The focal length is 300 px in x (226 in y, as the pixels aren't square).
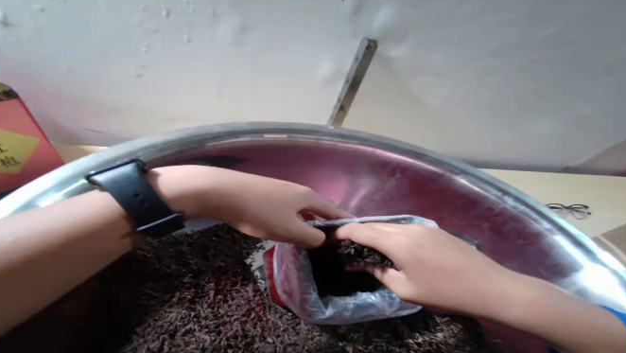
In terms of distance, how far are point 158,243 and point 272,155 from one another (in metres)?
0.215

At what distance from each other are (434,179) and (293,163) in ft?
0.684

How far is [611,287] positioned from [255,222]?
0.371 m

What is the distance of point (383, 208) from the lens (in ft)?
1.639

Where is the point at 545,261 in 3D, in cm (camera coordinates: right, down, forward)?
(27.8, 13.5, 34.6)

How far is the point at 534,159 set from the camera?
879 millimetres

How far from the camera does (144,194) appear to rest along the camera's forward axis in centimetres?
15.5

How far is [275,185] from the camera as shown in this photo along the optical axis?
0.703 ft

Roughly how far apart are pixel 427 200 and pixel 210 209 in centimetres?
37.5

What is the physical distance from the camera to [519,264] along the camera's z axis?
1.220 ft

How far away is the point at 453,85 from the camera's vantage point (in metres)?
0.631

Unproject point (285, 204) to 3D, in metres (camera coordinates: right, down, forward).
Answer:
(-0.020, 0.026, 0.208)

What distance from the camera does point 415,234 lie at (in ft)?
0.698

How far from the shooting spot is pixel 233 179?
189 mm

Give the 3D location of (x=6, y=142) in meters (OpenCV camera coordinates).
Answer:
(-0.401, -0.058, 0.387)

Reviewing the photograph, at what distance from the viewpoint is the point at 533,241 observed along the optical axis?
0.362 meters
